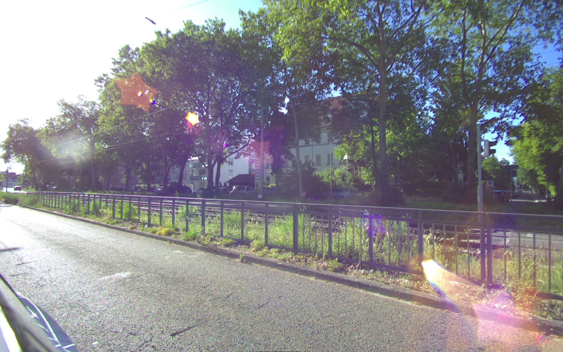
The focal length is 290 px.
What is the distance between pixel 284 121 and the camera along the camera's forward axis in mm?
33241

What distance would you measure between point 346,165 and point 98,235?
38.6 meters

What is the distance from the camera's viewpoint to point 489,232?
9.04 metres

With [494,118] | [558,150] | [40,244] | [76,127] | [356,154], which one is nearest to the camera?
[40,244]

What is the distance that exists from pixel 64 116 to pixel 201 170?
28194 mm

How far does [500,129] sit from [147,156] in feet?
153

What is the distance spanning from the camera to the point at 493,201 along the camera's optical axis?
20.3m

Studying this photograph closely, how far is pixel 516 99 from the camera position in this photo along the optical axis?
20169mm

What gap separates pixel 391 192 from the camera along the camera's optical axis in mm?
20267

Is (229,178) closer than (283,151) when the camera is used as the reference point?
No

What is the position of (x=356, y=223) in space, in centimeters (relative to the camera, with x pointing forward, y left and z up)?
(1254, -339, -200)

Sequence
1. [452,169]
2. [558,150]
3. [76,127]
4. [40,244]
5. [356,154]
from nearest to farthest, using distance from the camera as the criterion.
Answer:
1. [40,244]
2. [558,150]
3. [452,169]
4. [356,154]
5. [76,127]

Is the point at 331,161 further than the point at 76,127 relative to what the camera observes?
No

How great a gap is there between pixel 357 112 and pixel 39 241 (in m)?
20.5

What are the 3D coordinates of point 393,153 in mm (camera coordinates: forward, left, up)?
(35571, -14082, 2573)

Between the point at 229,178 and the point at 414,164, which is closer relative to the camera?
the point at 414,164

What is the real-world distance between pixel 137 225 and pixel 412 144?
113ft

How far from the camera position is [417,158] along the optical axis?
3823 cm

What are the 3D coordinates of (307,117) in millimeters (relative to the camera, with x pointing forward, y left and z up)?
(31277, -3210, 5996)

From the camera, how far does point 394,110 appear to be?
65.6ft

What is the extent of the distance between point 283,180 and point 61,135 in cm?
4930

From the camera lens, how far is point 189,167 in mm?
73020

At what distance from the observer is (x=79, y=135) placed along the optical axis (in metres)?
60.1
